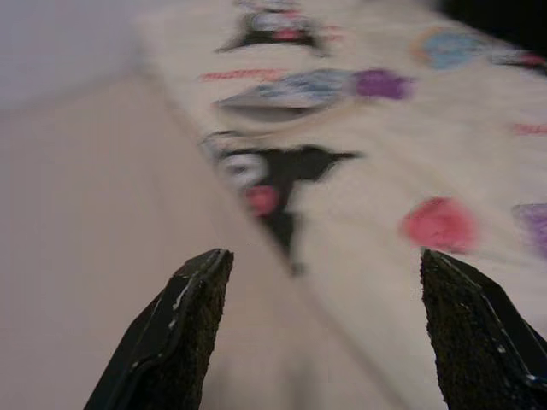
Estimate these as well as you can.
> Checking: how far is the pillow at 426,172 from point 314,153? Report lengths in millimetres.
158
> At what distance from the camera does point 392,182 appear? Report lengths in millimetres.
467
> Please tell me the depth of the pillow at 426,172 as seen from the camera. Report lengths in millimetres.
481
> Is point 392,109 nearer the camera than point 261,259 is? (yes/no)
no
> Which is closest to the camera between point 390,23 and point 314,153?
point 314,153
